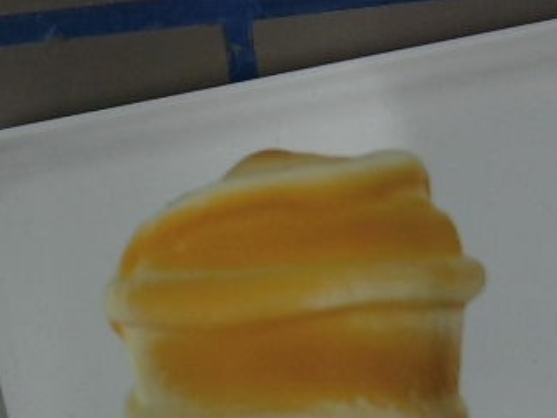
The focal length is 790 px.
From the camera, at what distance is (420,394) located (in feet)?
0.429

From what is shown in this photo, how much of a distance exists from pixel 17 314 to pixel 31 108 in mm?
70

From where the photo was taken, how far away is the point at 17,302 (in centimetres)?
26.7

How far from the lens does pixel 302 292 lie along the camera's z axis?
0.129 meters

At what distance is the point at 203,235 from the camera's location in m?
0.137

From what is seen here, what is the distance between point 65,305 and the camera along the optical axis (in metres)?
0.268

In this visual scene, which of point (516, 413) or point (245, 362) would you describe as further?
point (516, 413)

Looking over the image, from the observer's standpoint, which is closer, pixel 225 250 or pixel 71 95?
pixel 225 250

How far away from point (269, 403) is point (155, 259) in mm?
32

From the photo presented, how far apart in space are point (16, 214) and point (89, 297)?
3.7cm

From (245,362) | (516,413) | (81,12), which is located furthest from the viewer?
(516,413)

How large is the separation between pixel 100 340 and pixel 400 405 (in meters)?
0.164

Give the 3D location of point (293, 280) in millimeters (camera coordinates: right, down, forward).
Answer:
(2, 12, 130)

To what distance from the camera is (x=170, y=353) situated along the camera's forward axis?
130 mm

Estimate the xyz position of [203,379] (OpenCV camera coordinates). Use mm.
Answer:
(-12, 28, 127)

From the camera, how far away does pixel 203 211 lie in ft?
0.458

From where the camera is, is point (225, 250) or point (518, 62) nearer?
point (225, 250)

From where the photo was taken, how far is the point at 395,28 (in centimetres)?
27.5

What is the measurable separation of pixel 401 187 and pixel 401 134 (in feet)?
0.447

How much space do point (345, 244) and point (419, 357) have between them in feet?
0.073

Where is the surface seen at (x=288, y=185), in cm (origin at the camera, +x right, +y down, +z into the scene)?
(0.2, -0.4, 14.0)

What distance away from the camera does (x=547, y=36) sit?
27.8 centimetres

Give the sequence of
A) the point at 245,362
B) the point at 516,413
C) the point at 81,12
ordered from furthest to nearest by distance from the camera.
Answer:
the point at 516,413 → the point at 81,12 → the point at 245,362
